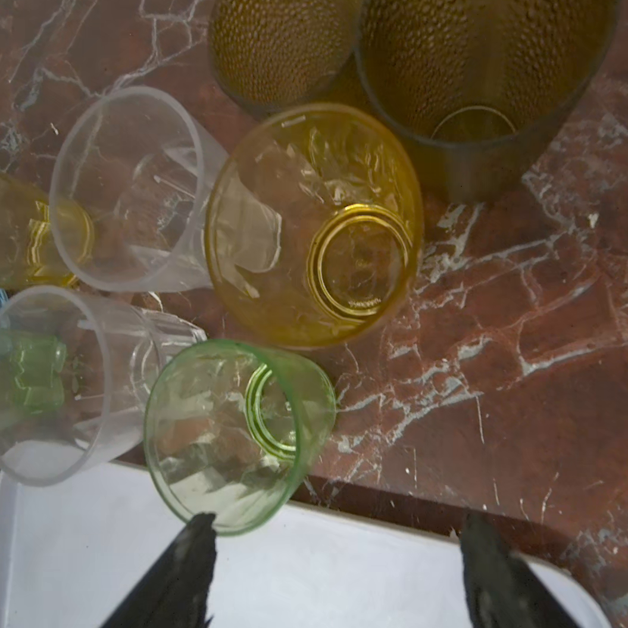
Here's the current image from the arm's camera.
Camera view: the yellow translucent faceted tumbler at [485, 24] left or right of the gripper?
Right
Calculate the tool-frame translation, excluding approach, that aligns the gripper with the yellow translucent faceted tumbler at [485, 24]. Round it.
2 in to the right and 4 in up
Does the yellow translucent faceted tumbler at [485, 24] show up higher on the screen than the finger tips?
Yes
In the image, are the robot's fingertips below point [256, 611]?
No
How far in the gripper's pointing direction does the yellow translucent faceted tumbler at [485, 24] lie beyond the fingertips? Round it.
6 in
